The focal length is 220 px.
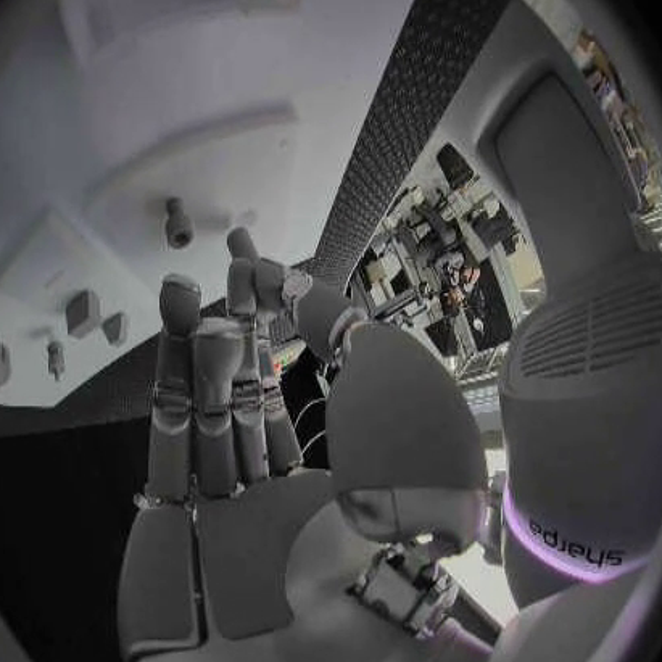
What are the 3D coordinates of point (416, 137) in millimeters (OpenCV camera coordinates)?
(76, -132, 153)

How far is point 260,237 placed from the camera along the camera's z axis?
6.45 inches

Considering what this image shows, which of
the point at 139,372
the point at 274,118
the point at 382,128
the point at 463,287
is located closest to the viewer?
the point at 274,118

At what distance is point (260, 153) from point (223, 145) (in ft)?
0.07

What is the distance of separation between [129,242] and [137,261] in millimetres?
18

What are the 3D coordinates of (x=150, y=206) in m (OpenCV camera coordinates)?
(-0.087, -0.051, 0.077)

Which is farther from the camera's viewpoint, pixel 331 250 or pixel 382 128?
pixel 331 250

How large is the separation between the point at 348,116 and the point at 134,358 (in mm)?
290

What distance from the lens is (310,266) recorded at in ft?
0.91

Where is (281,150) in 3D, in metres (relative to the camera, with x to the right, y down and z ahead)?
(-0.026, -0.082, 0.105)

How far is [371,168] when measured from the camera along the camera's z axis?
16.7 centimetres

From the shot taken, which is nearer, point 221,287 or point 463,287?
point 221,287

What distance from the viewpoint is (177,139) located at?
64 mm

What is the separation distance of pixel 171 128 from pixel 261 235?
0.345ft

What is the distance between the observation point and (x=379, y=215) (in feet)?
0.85

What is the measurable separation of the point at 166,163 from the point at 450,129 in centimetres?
28.6

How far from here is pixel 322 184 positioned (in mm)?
153

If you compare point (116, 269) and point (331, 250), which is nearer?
point (116, 269)

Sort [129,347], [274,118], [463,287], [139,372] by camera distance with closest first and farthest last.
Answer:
[274,118] < [129,347] < [139,372] < [463,287]

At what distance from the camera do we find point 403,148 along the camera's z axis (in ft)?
0.53

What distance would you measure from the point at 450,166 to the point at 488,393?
2.26m

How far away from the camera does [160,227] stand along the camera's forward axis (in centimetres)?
9.1

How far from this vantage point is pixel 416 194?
1624mm
